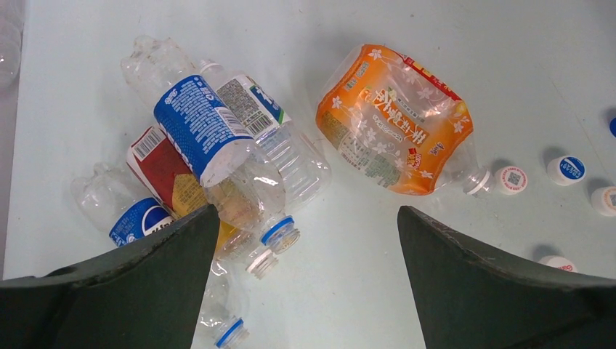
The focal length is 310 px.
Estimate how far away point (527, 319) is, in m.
0.060
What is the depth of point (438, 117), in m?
0.316
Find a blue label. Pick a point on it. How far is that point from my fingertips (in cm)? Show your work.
Where the fingertips would meet: at (305, 212), depth ≈ 14.9 cm
Blue label: at (146, 217), depth ≈ 29.6 cm
Forward = object depth − fingertip depth = 29.6 − 14.9 = 14.7 cm
Right of the fingertips ≈ -15.4 cm
Down from the fingertips ≈ 2.3 cm
Straight-line distance = √(forward² + right² + down²) = √(14.7² + (-15.4)² + 2.3²) = 21.4 cm
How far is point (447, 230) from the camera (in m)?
0.110
